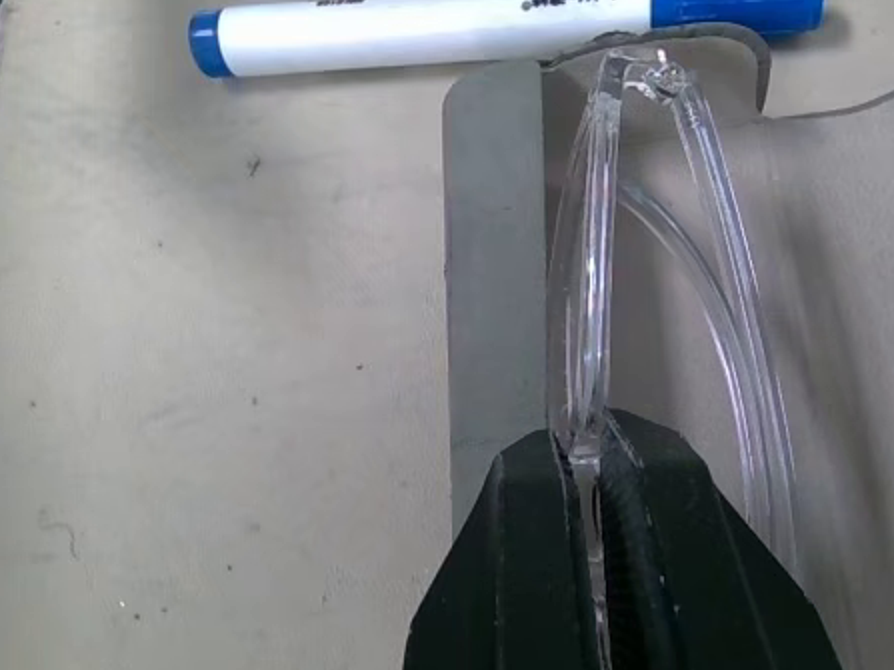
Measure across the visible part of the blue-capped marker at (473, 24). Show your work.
Real span ~ 12.5 cm
Edges: (191, 45), (823, 0)
Apparent span = sqrt((823 - 191)**2 + (45 - 0)**2) = 634 px
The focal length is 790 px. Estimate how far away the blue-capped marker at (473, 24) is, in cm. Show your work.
Distance = focal length * real span / apparent span = 790 * 12.5 / 634 = 15.6 cm
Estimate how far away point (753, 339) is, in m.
0.13
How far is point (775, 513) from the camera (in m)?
0.12
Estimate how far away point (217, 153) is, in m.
0.17
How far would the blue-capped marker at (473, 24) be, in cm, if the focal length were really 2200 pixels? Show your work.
Distance = focal length * real span / apparent span = 2200 * 12.5 / 634 = 43.4 cm
